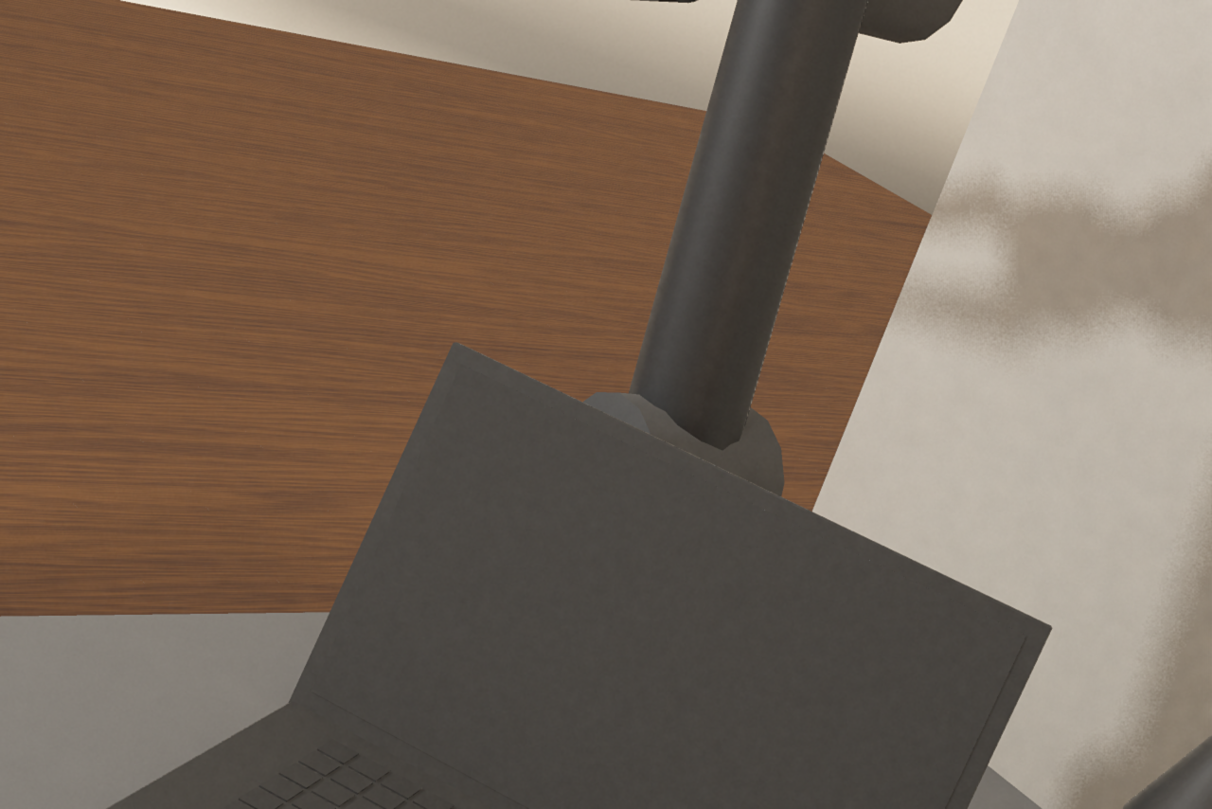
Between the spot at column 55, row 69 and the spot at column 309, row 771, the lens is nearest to the spot at column 309, row 771.
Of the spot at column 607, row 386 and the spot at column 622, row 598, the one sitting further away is the spot at column 607, row 386.
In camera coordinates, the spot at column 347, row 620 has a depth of 1185 mm.
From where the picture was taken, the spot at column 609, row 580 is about 1150 mm away.
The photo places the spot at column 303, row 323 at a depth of 3848 mm.
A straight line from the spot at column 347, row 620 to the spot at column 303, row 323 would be 2701 mm long.
